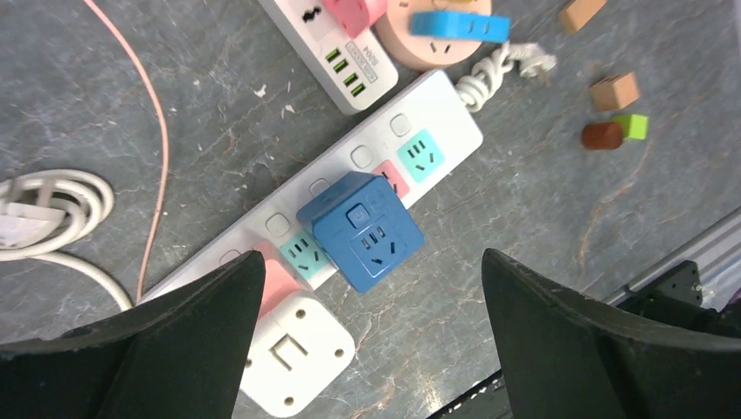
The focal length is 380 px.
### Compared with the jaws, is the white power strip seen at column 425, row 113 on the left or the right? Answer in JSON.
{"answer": "right"}

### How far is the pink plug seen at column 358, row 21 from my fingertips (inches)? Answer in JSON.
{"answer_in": 7.1}

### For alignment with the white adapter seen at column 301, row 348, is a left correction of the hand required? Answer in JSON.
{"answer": true}

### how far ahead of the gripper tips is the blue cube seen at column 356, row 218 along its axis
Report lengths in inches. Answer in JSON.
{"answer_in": 2.7}

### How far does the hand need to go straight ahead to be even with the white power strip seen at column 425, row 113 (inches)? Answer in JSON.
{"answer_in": 7.1}

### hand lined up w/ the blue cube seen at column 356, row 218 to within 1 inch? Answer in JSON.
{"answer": false}

